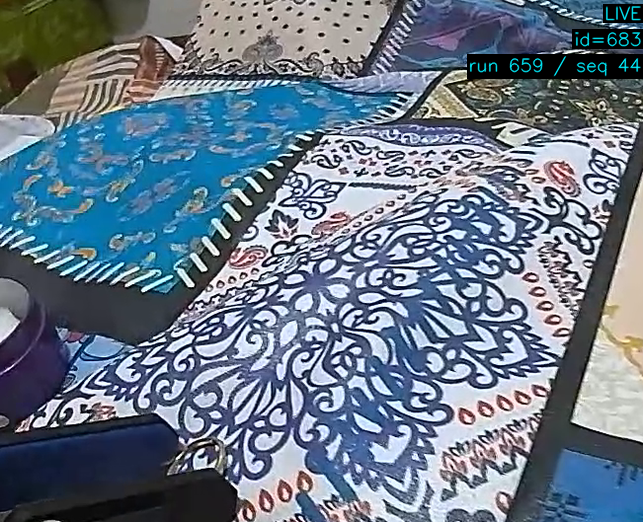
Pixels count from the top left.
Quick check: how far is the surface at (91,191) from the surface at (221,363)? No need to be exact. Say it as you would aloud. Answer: Twenty-two centimetres.
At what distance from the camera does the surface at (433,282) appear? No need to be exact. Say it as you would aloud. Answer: Seventeen centimetres.
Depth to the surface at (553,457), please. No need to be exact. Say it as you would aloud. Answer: Twelve centimetres.
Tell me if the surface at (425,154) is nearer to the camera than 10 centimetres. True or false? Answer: False.
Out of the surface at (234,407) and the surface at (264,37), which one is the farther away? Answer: The surface at (264,37).
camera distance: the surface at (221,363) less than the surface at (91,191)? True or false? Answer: True.
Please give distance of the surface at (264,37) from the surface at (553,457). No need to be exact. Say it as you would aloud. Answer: Fifty-five centimetres.
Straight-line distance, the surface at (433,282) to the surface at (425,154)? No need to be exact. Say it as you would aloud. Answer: Fourteen centimetres.
